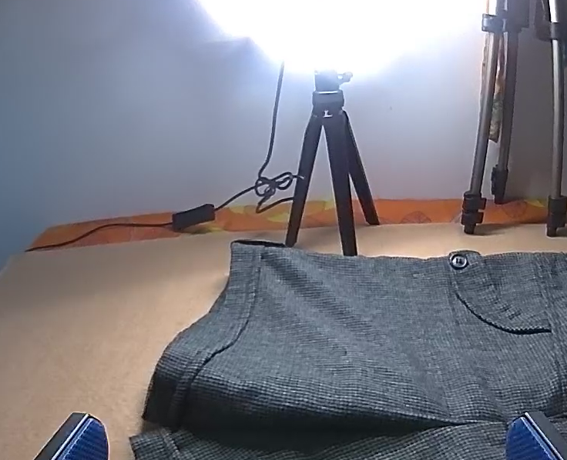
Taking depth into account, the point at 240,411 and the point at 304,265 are seven inches apart.
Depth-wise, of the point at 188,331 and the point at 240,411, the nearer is the point at 240,411.
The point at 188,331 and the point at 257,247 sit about five inches from each other.
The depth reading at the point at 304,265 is eighteen inches.
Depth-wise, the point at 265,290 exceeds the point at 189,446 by five inches.
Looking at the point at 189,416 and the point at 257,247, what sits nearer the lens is the point at 189,416.
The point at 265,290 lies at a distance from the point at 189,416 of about six inches.
